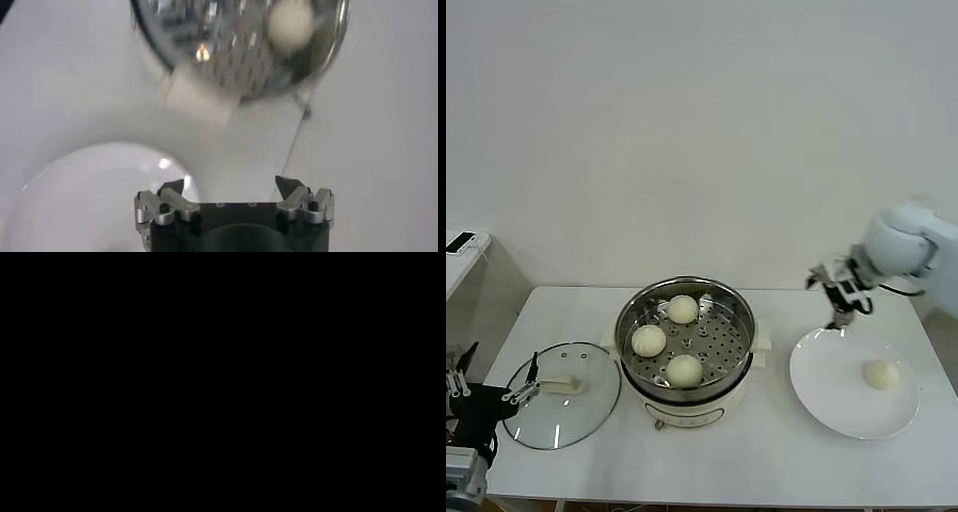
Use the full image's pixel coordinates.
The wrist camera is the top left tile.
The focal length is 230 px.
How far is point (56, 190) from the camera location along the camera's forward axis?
360 millimetres

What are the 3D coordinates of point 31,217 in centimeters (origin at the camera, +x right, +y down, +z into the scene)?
(-29.3, 13.5, 34.5)

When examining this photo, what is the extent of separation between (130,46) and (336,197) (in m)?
0.475

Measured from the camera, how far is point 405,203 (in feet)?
1.089

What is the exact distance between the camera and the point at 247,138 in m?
0.515

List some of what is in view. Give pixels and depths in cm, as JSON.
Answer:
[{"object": "steamer", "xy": [226, 62], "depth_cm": 32.5}]

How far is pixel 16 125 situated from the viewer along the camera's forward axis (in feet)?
1.144

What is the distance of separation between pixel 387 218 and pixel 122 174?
44.3 cm

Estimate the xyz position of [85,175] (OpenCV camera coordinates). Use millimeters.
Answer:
(-230, 76, 380)

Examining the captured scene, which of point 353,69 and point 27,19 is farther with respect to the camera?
point 353,69

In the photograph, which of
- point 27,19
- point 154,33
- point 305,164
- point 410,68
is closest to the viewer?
point 154,33

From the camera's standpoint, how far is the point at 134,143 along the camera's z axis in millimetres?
419

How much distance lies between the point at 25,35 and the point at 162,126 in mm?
254

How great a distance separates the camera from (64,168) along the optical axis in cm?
35.8

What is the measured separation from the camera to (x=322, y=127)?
52.8 centimetres

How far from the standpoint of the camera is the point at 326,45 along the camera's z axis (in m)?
0.329

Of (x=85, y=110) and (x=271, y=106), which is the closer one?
(x=85, y=110)

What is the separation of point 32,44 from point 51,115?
11.3 centimetres
